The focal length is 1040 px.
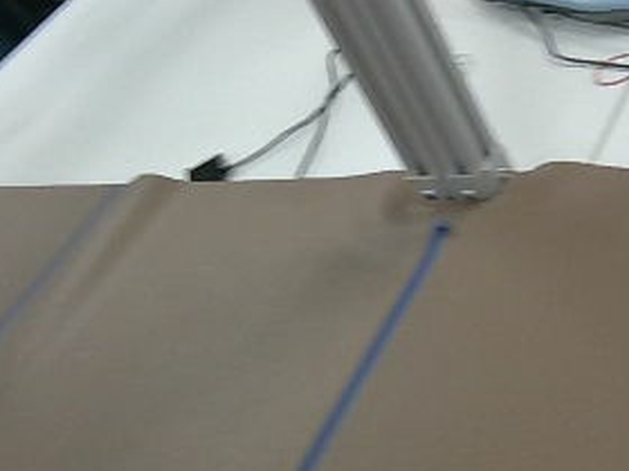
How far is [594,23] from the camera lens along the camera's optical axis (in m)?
0.90

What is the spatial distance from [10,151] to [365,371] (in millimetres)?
719

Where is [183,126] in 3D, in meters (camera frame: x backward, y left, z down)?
(-1.078, 0.134, -0.112)

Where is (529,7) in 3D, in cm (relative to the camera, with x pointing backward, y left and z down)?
(-95.6, -20.2, -21.5)

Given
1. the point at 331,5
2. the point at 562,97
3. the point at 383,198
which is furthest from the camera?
the point at 562,97

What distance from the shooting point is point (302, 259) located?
0.65 metres

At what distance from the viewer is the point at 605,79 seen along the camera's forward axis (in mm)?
825

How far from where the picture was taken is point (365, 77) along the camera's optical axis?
0.62m

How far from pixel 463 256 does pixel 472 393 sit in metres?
0.10

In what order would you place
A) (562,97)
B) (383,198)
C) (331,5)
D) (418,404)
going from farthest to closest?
(562,97) > (383,198) > (331,5) > (418,404)

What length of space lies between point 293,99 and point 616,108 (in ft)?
1.18

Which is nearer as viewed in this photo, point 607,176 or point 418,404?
point 418,404

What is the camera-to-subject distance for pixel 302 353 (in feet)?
1.94

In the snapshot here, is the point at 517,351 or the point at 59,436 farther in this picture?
the point at 59,436

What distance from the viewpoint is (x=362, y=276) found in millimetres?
617

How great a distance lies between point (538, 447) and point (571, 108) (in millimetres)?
394

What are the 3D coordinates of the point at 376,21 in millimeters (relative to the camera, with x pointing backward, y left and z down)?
(-583, -35, -122)

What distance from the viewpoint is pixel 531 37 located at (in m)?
0.91

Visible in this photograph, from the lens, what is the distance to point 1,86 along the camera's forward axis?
4.234 feet

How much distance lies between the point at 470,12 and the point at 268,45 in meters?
0.25

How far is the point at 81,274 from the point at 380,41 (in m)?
0.28

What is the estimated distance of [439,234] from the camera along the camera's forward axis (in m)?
0.62

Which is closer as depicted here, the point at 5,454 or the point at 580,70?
the point at 5,454
